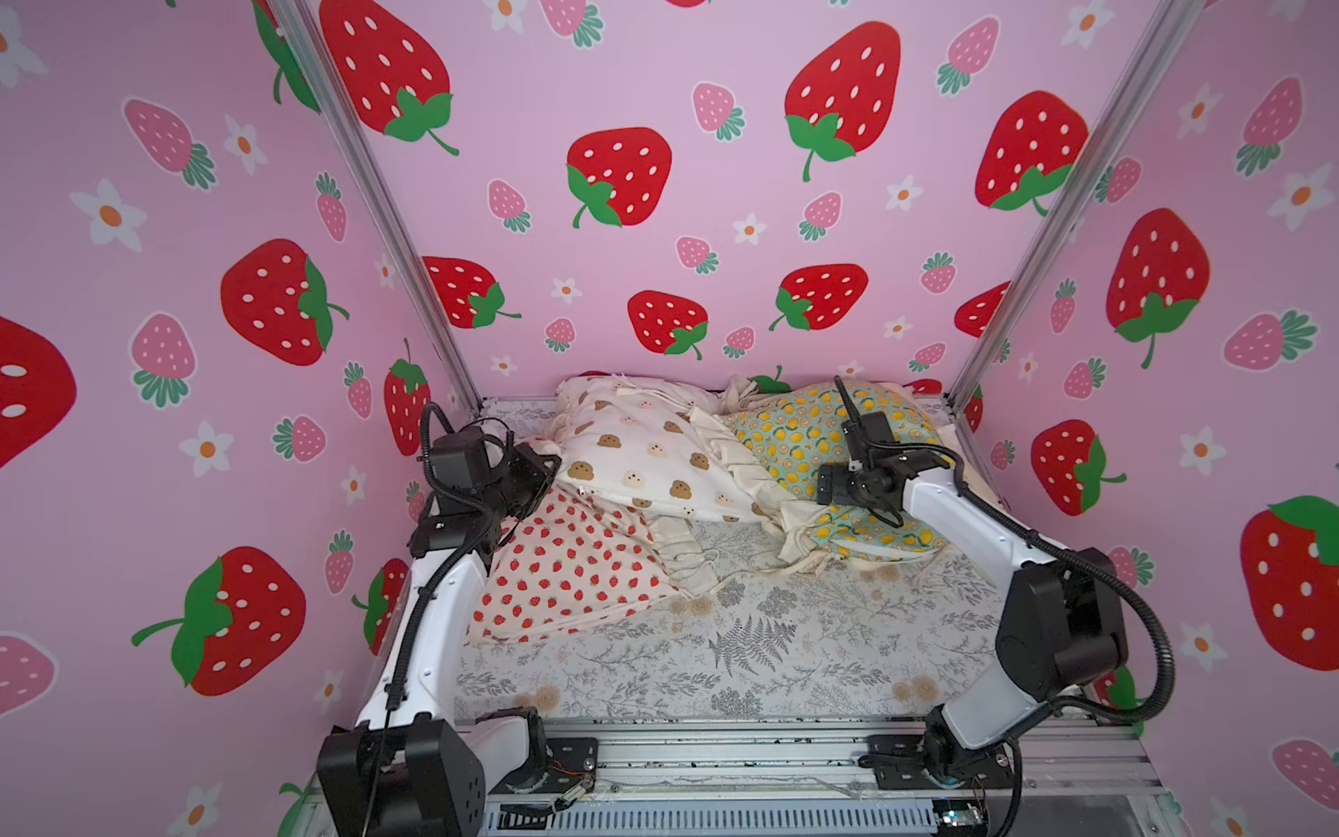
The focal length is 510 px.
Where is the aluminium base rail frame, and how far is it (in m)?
(821, 764), 0.769 m
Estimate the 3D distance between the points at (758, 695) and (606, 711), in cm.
24.4
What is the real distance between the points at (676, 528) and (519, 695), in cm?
39.3
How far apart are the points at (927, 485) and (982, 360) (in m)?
0.699
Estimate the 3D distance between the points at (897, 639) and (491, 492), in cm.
70.6
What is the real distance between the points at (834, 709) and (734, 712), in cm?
16.0
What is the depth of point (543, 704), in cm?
81.5
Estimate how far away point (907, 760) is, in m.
0.757
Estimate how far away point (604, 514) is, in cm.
95.4
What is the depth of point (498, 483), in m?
0.669
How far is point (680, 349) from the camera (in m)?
1.194
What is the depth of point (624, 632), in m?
0.887
